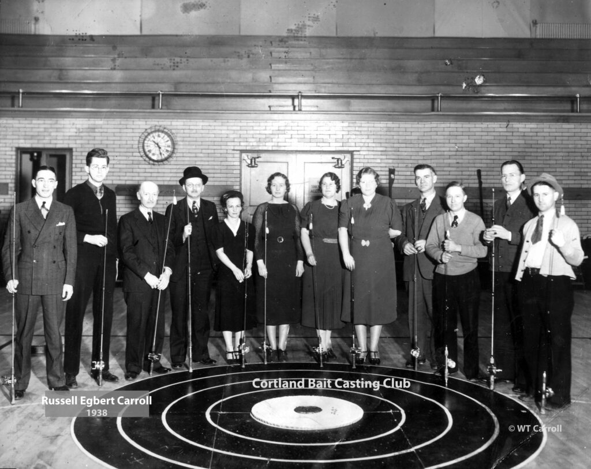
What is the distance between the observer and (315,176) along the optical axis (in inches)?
377

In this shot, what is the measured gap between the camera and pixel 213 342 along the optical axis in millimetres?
5855

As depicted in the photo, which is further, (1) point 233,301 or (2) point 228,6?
(2) point 228,6

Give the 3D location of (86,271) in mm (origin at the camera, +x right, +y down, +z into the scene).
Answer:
(-1689, 298, 4227)

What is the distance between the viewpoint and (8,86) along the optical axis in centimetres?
967

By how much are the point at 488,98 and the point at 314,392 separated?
24.3ft

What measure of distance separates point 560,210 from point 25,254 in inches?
151

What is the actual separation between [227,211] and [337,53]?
5.82m

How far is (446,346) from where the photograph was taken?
14.4 feet

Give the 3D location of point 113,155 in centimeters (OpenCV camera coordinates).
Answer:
(-333, -145, 958)

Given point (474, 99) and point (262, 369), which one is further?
point (474, 99)

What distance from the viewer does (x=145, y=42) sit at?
31.9 feet

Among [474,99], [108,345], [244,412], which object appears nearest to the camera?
[244,412]

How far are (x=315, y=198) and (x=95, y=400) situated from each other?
21.0ft

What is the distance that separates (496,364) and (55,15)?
9636 millimetres

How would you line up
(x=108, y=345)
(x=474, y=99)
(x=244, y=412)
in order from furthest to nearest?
(x=474, y=99), (x=108, y=345), (x=244, y=412)

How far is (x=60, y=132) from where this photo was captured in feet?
31.5

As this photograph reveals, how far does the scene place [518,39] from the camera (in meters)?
9.50

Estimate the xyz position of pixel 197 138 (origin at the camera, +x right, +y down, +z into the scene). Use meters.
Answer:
(-1.79, -1.75, 9.55)

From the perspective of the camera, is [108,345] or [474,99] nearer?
[108,345]

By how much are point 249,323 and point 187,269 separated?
79 cm

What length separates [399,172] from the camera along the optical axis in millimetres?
9516

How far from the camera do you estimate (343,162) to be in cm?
957
